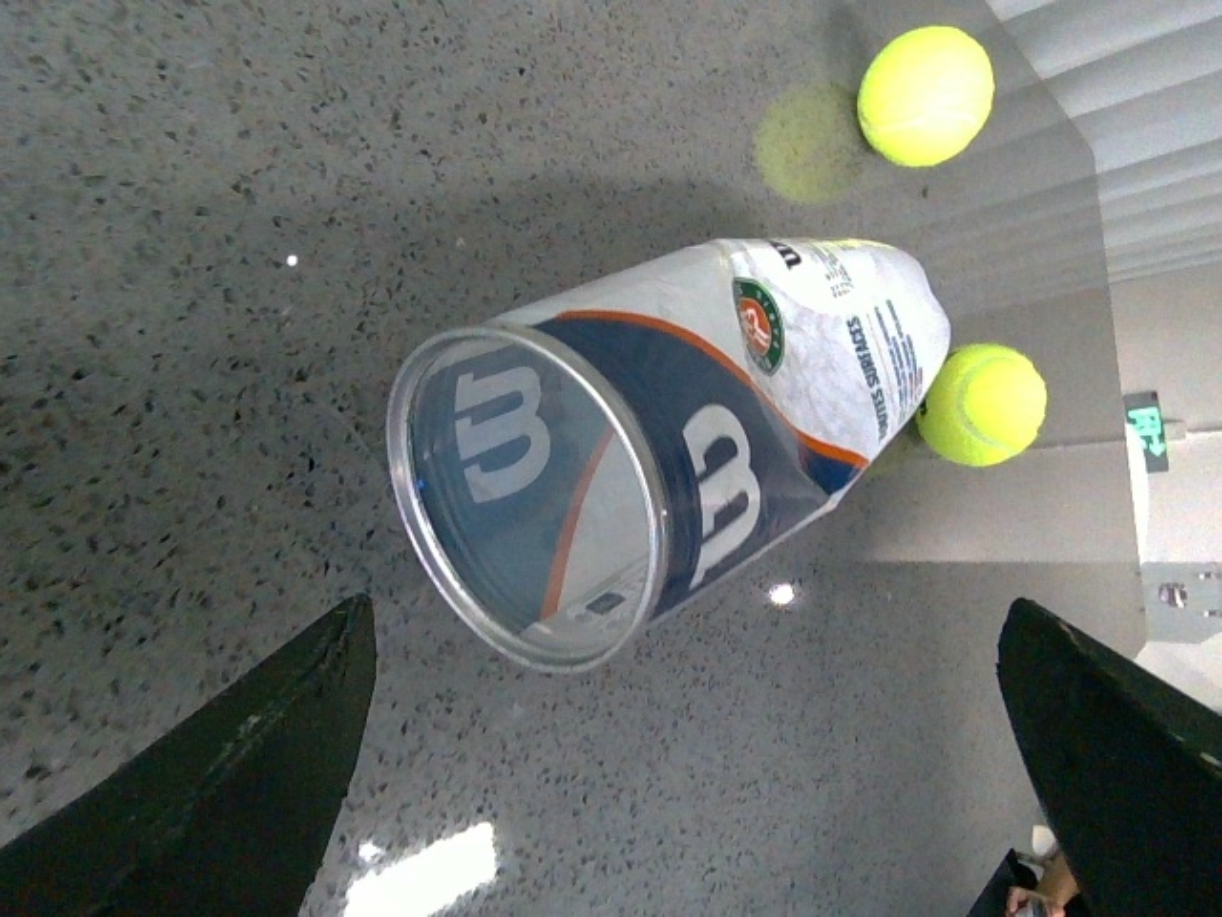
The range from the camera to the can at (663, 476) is 133 millimetres.
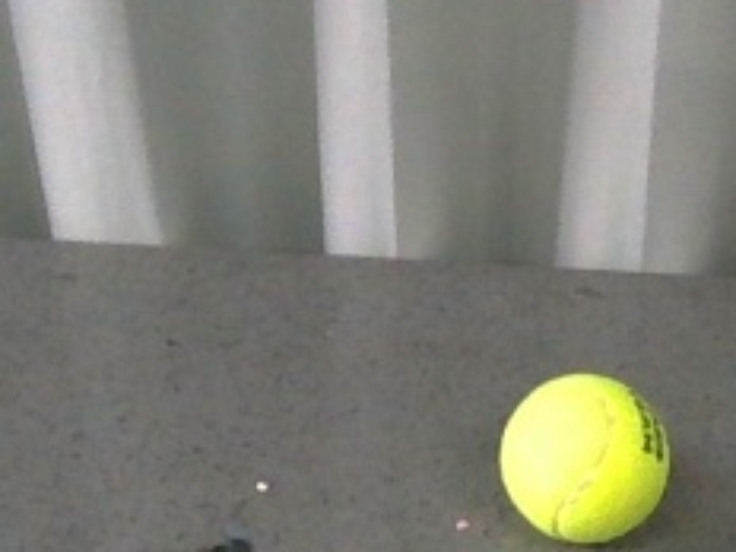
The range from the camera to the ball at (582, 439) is 480 millimetres.
